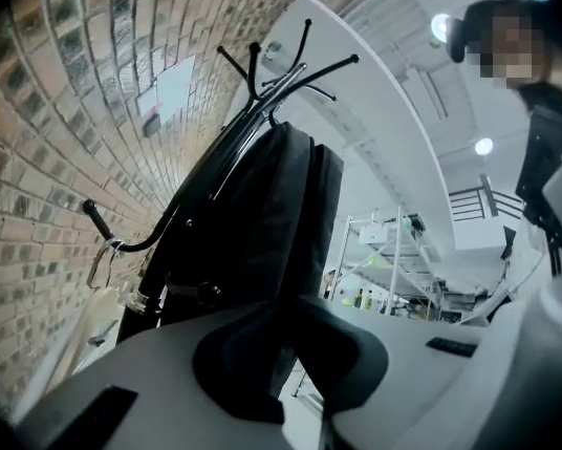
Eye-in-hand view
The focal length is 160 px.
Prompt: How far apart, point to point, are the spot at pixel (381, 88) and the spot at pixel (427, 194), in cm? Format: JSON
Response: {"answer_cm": 178}

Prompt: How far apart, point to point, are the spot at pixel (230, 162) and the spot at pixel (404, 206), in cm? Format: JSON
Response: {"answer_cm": 311}

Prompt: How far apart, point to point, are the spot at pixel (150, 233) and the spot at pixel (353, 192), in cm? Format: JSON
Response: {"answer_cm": 297}

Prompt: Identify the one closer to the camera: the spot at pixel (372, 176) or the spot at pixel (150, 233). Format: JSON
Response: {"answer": "spot at pixel (150, 233)"}

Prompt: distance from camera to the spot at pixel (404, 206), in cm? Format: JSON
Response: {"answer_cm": 236}

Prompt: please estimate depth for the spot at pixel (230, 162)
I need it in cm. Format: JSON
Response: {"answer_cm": 22}

